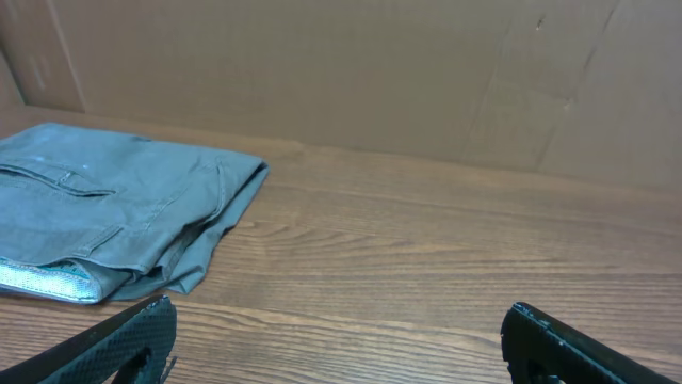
Which is nearer to us in this shot, pixel [20, 110] or pixel [189, 366]?
Pixel [189, 366]
which of pixel [422, 238] and pixel [39, 220] does the camera see from farther away
Pixel [422, 238]
Pixel [445, 72] further away than pixel [100, 175]? (Y/N)
Y
Is pixel [549, 18] at less than 20 centimeters from the camera? (Y/N)
N
Please give distance of pixel [100, 175] from pixel [189, 366]. Report lengths in centimeters.
25.0 centimeters
How far is it from pixel [422, 238] over to pixel [549, 18], in centimeters?
38.0 centimeters
